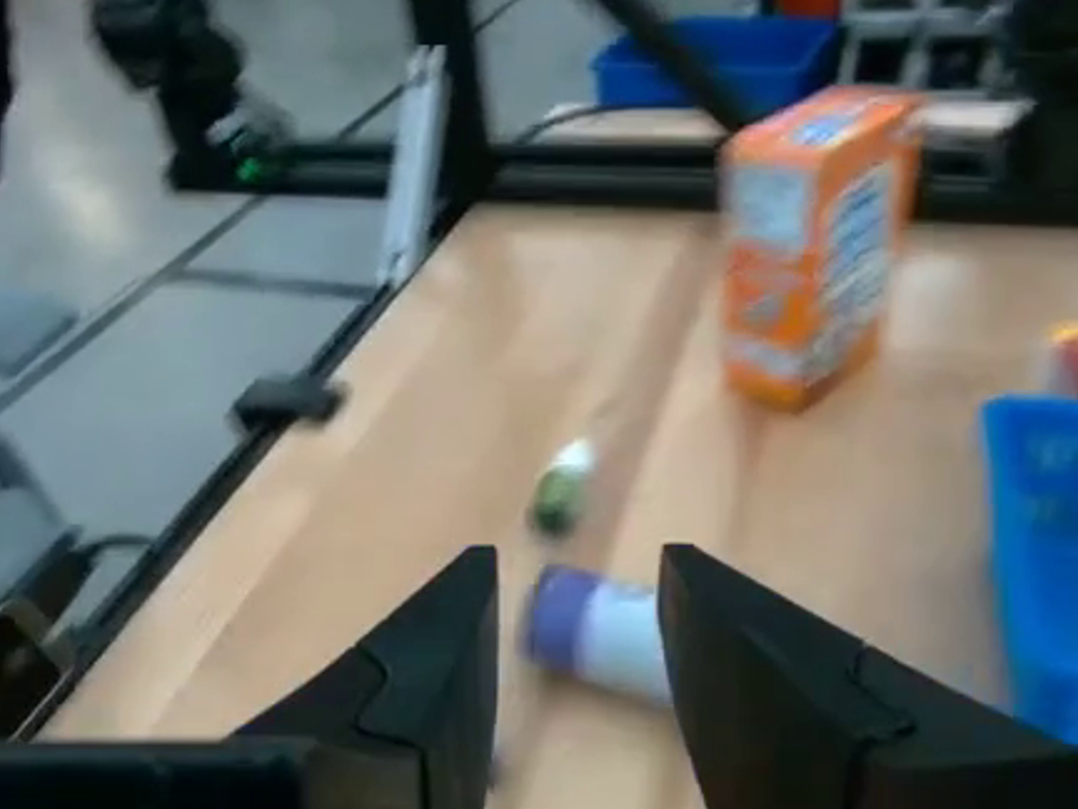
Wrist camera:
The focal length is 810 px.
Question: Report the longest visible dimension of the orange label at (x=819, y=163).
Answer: 12.4 centimeters

